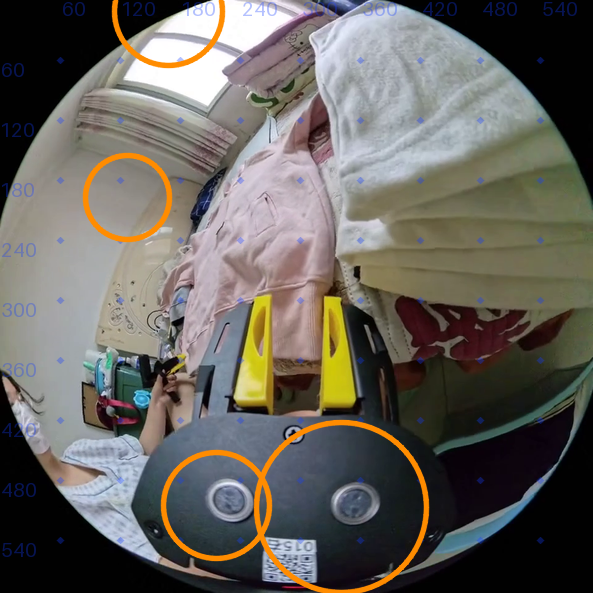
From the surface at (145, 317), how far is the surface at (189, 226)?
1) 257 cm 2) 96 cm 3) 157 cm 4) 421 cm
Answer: 3
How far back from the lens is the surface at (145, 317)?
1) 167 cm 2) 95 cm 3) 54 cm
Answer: 1
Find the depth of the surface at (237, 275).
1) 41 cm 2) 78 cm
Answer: 1
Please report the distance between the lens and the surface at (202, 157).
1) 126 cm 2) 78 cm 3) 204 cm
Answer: 3
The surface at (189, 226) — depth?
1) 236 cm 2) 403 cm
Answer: 1
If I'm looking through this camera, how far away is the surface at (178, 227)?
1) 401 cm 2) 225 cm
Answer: 2
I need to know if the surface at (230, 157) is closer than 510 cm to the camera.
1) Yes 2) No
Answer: 1
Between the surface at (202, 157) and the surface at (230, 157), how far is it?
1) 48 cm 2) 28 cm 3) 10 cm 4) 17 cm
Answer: 1
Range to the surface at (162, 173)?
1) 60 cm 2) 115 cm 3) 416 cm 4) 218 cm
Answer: 4
